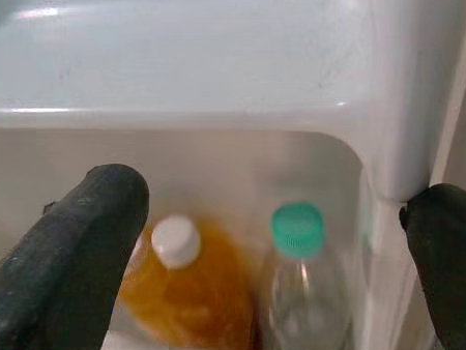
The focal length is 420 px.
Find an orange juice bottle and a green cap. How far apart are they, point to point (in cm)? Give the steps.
Orange juice bottle: pixel (185, 289), depth ≈ 26.4 cm
Green cap: pixel (298, 227), depth ≈ 22.0 cm
Offset across the image ≈ 7.8 cm
Depth offset = 26.4 - 22.0 = 4.4 cm
Straight-line distance = sqrt(offset across the image^2 + depth offset^2) = sqrt(7.8^2 + 4.4^2) = 9.0 cm
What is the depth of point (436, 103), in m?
0.10
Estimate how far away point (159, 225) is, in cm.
25.2
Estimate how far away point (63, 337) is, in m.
0.06
